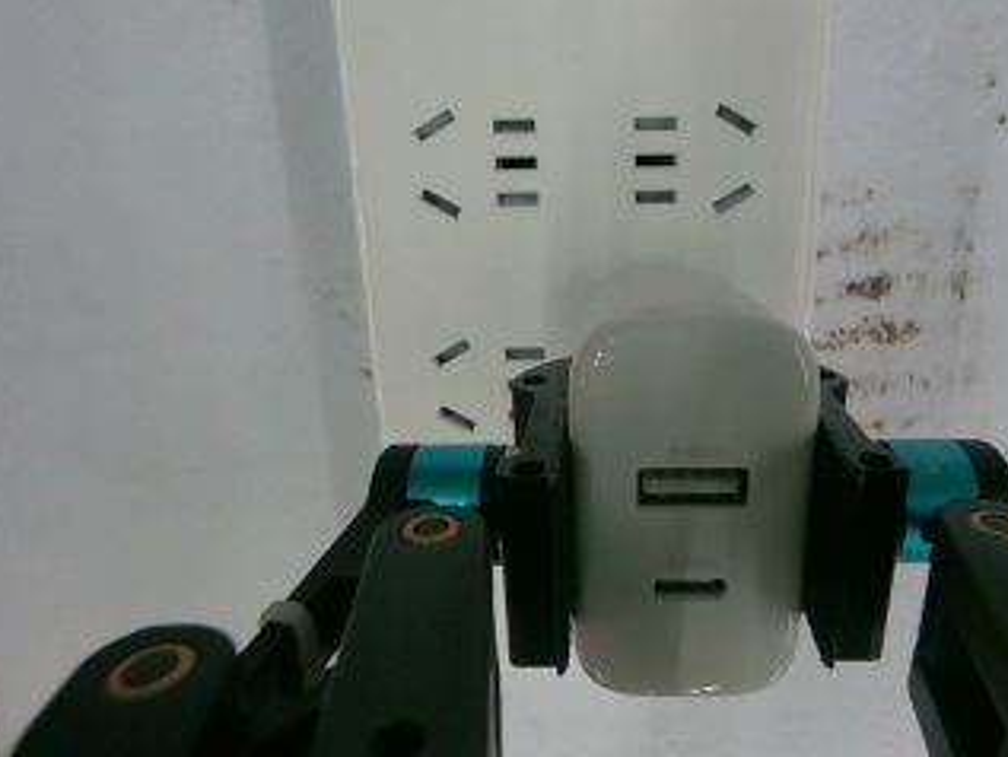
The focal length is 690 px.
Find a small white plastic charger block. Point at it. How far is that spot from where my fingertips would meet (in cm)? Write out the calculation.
Where the fingertips would meet: pixel (654, 415), depth ≈ 11.2 cm
Small white plastic charger block: pixel (691, 392), depth ≈ 8.4 cm
Forward = object depth − fingertip depth = 8.4 − 11.2 = -2.8 cm
Right of the fingertips ≈ 0.2 cm
Down from the fingertips ≈ -0.4 cm
Straight-line distance = √(forward² + right² + down²) = √((-2.8)² + 0.2² + (-0.4)²) = 2.8 cm
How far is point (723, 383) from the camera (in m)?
0.08
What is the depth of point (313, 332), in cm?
16.4
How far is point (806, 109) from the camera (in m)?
0.12
